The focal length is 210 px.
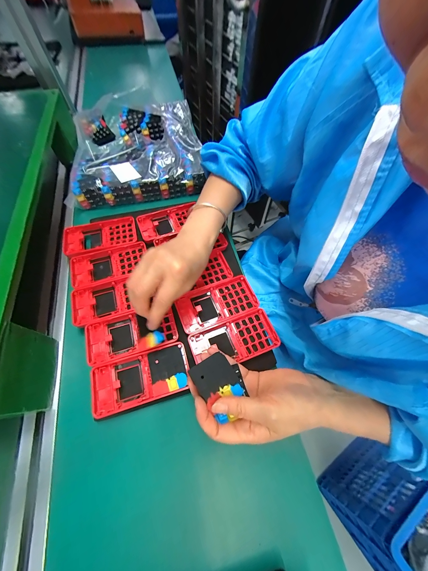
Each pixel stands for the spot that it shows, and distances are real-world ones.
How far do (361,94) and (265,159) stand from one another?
142 mm

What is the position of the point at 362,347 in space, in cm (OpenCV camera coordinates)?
(15.3, 6.4, 21.9)

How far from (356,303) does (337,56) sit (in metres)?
0.248

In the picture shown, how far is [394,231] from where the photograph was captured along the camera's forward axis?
199 millimetres

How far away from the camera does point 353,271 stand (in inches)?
8.95

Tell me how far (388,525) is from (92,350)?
2.625ft

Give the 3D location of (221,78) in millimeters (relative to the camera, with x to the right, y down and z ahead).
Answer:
(24, -683, 702)

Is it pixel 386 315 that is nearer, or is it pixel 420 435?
pixel 386 315

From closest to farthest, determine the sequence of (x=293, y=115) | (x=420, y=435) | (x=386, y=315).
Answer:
(x=386, y=315)
(x=420, y=435)
(x=293, y=115)

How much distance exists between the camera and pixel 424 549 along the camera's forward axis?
0.587 meters

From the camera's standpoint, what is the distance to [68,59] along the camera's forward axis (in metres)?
0.985

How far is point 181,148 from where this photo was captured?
46.4 cm

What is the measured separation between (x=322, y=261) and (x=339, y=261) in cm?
1.5

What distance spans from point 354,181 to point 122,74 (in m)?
1.242

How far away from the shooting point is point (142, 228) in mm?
402

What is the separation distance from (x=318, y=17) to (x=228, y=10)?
0.770 feet

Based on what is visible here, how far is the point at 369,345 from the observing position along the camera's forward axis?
0.211 m

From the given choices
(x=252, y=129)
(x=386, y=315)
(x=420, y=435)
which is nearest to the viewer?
(x=386, y=315)

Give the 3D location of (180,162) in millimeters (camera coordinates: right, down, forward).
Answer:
(-69, -257, 443)

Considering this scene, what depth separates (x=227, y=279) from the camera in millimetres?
349

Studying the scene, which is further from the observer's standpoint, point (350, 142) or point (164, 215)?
point (164, 215)

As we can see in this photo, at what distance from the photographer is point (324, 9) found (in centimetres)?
52.9

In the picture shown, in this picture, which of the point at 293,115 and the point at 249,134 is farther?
the point at 249,134
